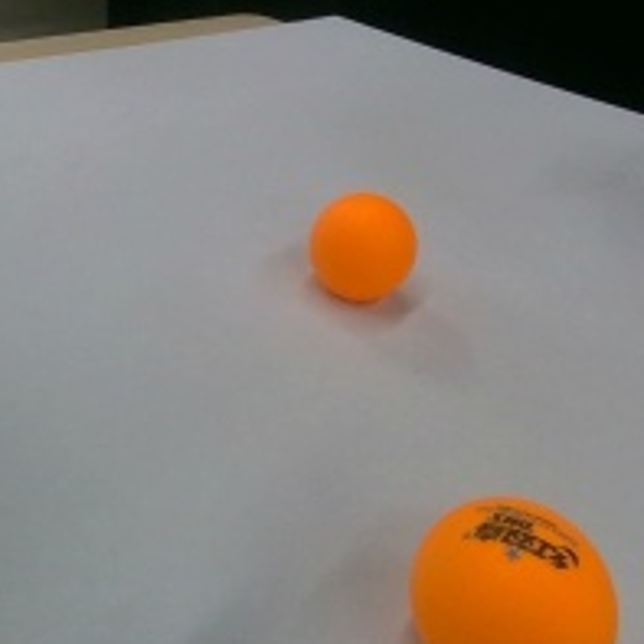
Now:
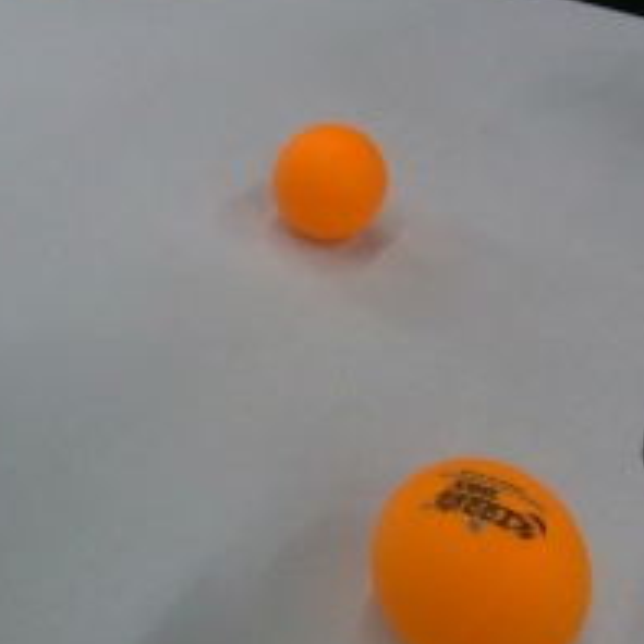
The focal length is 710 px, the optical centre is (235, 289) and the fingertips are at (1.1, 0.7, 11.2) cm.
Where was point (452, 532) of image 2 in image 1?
[492, 559]
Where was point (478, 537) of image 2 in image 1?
[517, 565]
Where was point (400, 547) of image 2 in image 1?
[441, 573]
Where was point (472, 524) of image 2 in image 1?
[511, 553]
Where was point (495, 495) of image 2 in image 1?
[531, 528]
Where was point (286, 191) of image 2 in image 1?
[321, 252]
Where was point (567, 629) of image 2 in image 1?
out of view
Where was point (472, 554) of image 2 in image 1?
[510, 580]
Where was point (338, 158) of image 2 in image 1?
[373, 225]
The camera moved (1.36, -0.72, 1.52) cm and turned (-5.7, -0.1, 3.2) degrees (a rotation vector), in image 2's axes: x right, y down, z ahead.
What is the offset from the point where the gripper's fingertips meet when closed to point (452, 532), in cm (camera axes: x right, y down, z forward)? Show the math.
Match in image 1: (492, 559)
Lens distortion: small
With the camera's turn undone = (492, 559) rotated by (5.7, 0.1, -3.2) degrees = (498, 467)
Disparity in y = 467 − 532 = -65 px
Pixels from centre = 467 − 289 = 178 px
Depth = (focal length × move down − pixels from centre × move ahead) / disparity = (710 × (-0.72) − 178 × 1.52) / (-65) = (-511.2 − 270.56) / (-65) = -781.76 / (-65) = 12.0 cm
Right of the camera = (x − centre x) × depth / focal length = (452 − 235) × 12.0 / 710 = 3.7 cm
Down from the camera = (y − centre y) × depth / focal length = (532 − 289) × 12.0 / 710 = 4.1 cm
From the fingertips = (right, down, depth) − fingertips = (3.7, 4.1, 12.0) − (1.1, 0.7, 11.2) = (2.6, 3.4, 0.8) cm
If I closed now, would that point be between the fingertips? no
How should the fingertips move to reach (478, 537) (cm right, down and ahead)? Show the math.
Match in image 1: (517, 565)
Lens distortion: small
With the camera's turn undone = (517, 565) rotated by (5.7, 0.1, -3.2) degrees = (522, 471)
Disparity in y = 471 − 537 = -66 px
Pixels from centre = 471 − 289 = 182 px
Depth = (focal length × move down − pixels from centre × move ahead) / disparity = (710 × (-0.72) − 182 × 1.52) / (-66) = (-511.2 − 276.64) / (-66) = -787.84 / (-66) = 11.9 cm
Right of the camera = (x − centre x) × depth / focal length = (478 − 235) × 11.9 / 710 = 4.1 cm
Down from the camera = (y − centre y) × depth / focal length = (537 − 289) × 11.9 / 710 = 4.2 cm
From the fingertips = (right, down, depth) − fingertips = (4.1, 4.2, 11.9) − (1.1, 0.7, 11.2) = (3.0, 3.5, 0.7) cm
If I closed now, would that point be between the fingertips? no
